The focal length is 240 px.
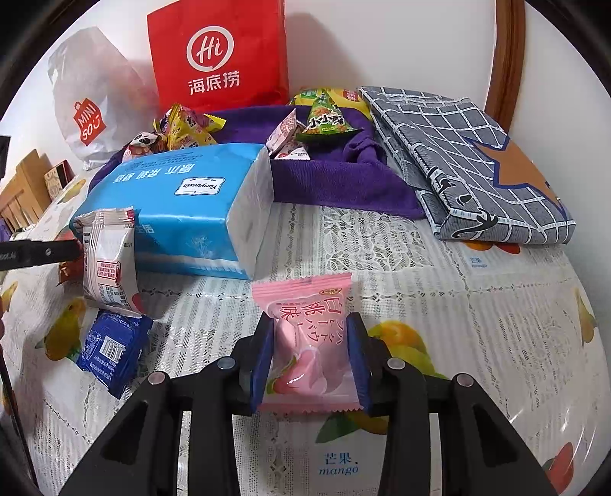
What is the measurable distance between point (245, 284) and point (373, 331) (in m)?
0.082

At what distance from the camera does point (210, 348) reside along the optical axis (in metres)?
0.115

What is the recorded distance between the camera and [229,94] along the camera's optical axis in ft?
0.960

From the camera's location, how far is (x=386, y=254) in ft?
0.523

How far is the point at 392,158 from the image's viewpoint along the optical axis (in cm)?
25.7

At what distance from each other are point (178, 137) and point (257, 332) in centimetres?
22.8

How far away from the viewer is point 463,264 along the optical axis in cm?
15.3

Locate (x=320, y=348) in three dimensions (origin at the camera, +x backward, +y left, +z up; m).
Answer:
(-0.101, -0.005, -0.040)

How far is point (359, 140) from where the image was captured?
0.205 meters

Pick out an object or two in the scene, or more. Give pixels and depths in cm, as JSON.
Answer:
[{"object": "pink snack packet", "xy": [305, 343], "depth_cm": 10.2}, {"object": "fruit-print tablecloth", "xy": [477, 305], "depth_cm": 13.0}]

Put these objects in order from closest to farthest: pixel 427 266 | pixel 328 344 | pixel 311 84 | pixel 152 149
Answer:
pixel 328 344
pixel 427 266
pixel 152 149
pixel 311 84

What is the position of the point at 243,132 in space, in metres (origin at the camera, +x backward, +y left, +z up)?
(-0.304, 0.099, 0.189)

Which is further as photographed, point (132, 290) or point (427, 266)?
point (427, 266)

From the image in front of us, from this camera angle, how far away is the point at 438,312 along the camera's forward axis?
12.9 centimetres

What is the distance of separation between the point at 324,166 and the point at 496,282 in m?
0.165

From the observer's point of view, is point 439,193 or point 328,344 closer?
point 328,344

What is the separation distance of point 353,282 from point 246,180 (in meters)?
0.088

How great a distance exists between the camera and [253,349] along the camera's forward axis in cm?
8.5
